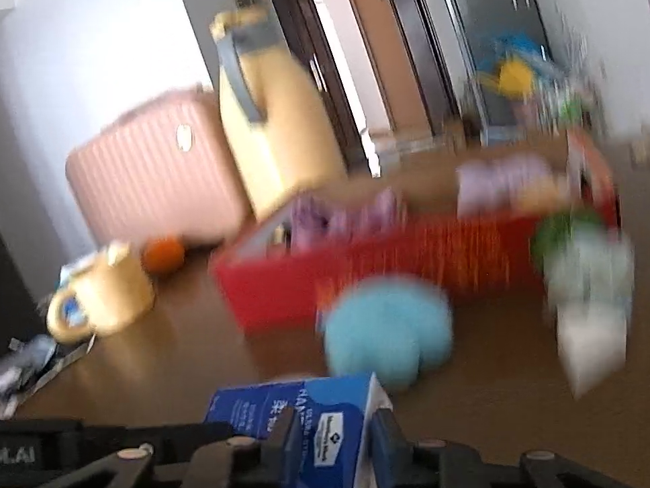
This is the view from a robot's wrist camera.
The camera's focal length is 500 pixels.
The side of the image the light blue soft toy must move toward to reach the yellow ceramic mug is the left.
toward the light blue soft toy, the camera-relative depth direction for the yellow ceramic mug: closer
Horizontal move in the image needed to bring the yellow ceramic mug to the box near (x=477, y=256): right.
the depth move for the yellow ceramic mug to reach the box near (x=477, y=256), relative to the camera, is closer
